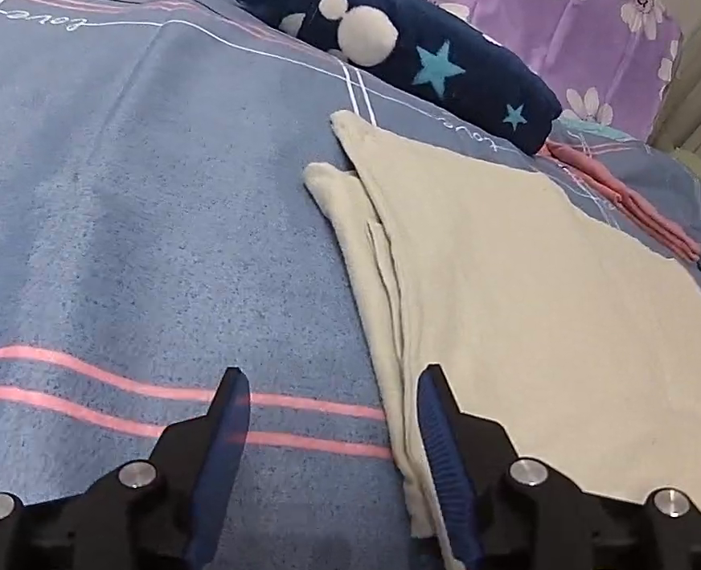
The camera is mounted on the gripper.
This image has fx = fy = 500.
- the pink garment at (624, 206) z-depth: 21.6 inches
- the pink garment at (624, 206) to the spot at pixel (339, 188) straight line: 18.6 inches
- nearest pick (the spot at pixel (339, 188), the spot at pixel (470, 437)): the spot at pixel (470, 437)
- distance from camera to the spot at pixel (666, 448): 9.7 inches
- camera depth of the spot at pixel (666, 472): 9.1 inches
- the spot at pixel (666, 472) → the spot at pixel (97, 198) length: 12.8 inches
